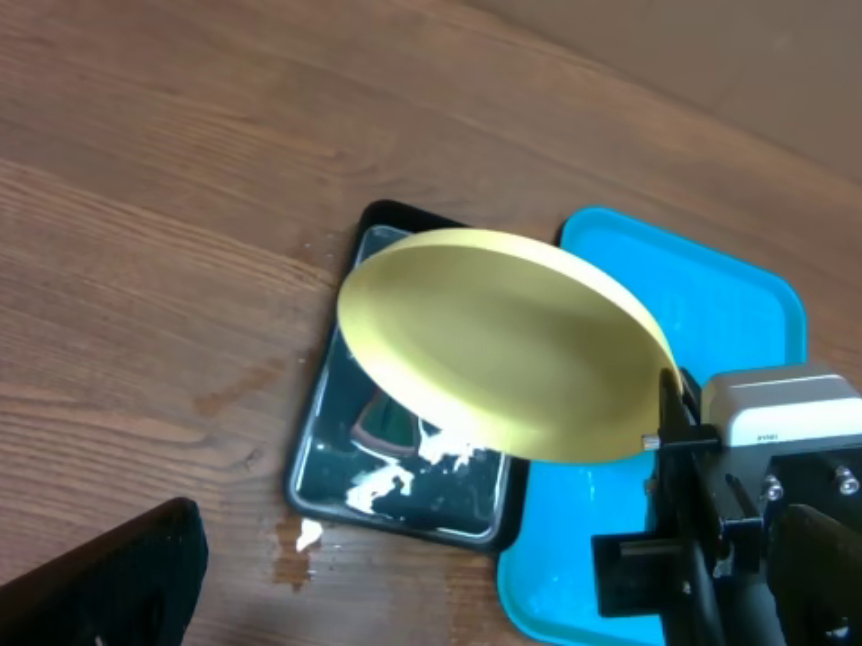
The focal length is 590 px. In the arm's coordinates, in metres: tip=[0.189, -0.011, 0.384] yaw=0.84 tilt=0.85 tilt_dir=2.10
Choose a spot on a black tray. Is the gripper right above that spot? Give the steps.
Black tray: pixel (361, 433)
Going straight down, the gripper lands at: (316, 527)
Gap right in the picture ≈ 0.027 m
Gap up in the picture ≈ 0.073 m
Picture right, in the arm's axes = (cos(yaw), sin(yaw)) = (cos(0.84), sin(0.84)) = (0.667, 0.745)
Picture up, in the arm's axes = (-sin(yaw), cos(yaw)) = (-0.745, 0.667)
Move = gap right · picture right + gap up · picture up = 0.027 · (0.667, 0.745) + 0.073 · (-0.745, 0.667) = (-0.036, 0.069) m
New position = tip + move = (0.189, -0.011) + (-0.036, 0.069) = (0.153, 0.058) m
Distance to move = √((-0.036)² + 0.069²) = 0.078 m
Lined up (within 0.02 m)? 0.078 ≥ 0.02, so no
